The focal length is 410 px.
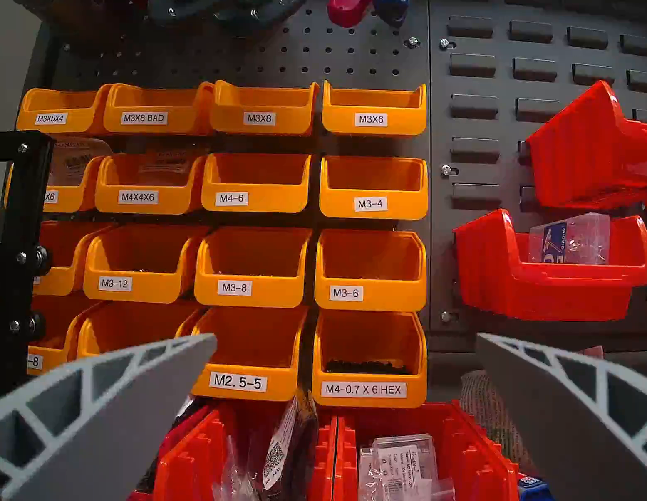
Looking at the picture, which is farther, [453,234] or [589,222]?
[453,234]

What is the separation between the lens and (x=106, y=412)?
7.4cm

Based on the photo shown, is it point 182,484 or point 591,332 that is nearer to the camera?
point 182,484

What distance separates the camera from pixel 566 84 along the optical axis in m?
0.416

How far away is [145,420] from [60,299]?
0.349 metres

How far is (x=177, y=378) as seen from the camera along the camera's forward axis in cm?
9.8

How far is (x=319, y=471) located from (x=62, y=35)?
0.518 metres

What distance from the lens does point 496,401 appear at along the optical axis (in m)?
0.335

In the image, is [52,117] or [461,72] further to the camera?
[461,72]

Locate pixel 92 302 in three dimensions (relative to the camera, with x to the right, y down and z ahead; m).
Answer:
(-0.216, 0.049, 0.372)

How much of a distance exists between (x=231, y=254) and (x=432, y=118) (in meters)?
0.256

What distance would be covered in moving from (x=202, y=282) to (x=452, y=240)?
24.6 centimetres

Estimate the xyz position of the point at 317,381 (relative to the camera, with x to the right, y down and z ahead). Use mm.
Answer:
(-5, 105, 324)

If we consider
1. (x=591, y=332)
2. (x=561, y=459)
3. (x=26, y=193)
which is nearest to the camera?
(x=561, y=459)

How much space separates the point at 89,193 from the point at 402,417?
1.119ft

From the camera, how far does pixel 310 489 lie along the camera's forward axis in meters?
0.239

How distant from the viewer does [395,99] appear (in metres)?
0.400

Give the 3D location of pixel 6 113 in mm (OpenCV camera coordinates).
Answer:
(-565, -237, 644)

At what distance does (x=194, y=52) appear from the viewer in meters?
0.451

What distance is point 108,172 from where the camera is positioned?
363mm

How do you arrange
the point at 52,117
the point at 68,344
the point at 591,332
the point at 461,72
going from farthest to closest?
the point at 461,72
the point at 591,332
the point at 52,117
the point at 68,344

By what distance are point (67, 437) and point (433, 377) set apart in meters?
0.377

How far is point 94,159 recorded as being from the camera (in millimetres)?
362
